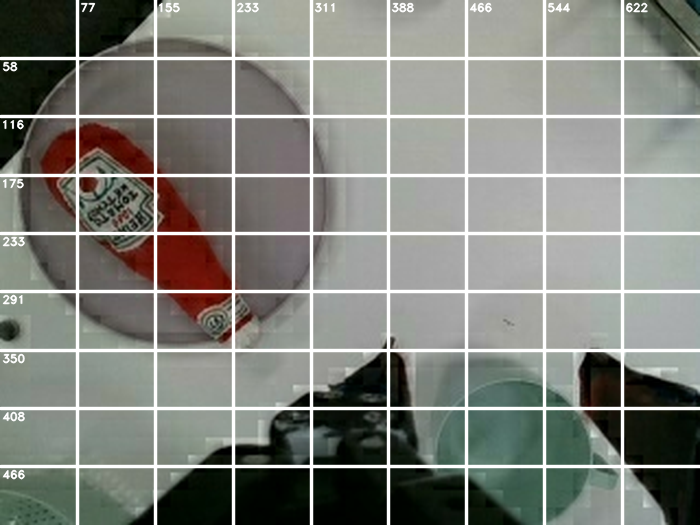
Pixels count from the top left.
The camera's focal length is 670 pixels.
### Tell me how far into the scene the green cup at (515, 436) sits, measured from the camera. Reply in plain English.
Depth: 591 millimetres.

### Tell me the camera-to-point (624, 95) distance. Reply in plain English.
Close to 599 millimetres.

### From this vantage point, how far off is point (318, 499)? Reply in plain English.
Around 102 millimetres.

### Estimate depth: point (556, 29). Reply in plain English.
It's about 599 millimetres away.

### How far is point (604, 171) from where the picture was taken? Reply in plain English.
About 599 millimetres from the camera.

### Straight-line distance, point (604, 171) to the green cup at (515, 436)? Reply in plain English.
My estimate is 248 millimetres.

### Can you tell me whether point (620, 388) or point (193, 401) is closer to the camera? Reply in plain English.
Point (620, 388) is closer to the camera.

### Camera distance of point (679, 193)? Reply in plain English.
Approximately 599 millimetres.

